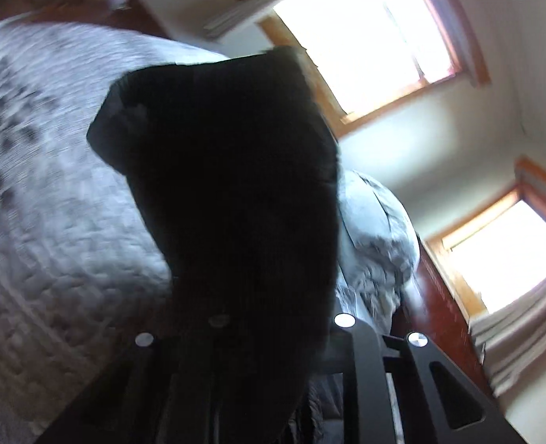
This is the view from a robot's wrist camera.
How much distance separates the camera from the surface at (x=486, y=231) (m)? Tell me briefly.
Roughly 1.72 m.
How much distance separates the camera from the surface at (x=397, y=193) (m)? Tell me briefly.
Roughly 2.37 m.
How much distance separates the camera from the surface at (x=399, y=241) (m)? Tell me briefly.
Roughly 1.18 m.
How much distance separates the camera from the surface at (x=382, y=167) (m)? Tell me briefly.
Roughly 2.22 m.
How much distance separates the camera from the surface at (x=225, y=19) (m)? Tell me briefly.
Roughly 1.34 m.
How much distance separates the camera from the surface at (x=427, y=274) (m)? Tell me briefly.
Roughly 1.61 m.
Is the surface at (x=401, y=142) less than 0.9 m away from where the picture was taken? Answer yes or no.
No.
